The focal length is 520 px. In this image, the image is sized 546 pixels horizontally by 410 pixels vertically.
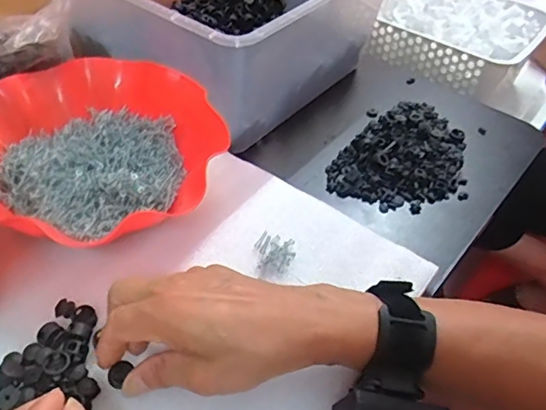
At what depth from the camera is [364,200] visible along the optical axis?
1.631 ft

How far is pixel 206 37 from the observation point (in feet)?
1.382

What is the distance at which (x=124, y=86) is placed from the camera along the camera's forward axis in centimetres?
51.0

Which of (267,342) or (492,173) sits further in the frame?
(492,173)

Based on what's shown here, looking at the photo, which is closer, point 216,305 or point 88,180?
point 216,305

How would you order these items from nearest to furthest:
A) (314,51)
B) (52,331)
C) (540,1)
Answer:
(52,331)
(314,51)
(540,1)

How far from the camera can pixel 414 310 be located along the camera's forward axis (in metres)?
0.323

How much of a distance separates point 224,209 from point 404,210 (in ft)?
0.553

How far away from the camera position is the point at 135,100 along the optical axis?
511 mm

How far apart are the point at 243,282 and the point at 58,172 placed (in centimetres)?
21.0

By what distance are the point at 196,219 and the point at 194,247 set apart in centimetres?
2.7

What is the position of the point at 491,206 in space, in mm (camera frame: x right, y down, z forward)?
(208, 2, 497)

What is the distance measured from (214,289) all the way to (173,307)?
3.0cm

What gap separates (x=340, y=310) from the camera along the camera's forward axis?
31.6 cm

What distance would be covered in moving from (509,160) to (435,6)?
33.9 cm

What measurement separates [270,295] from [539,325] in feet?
0.578

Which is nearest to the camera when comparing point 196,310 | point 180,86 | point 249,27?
point 196,310

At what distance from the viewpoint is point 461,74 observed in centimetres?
71.6

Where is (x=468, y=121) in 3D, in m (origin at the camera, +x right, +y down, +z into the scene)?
(0.217, -0.092, 0.582)

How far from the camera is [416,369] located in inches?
12.59

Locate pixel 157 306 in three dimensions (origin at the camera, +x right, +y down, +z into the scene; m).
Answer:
(-0.067, 0.059, 0.299)

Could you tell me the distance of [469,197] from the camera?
19.94 inches
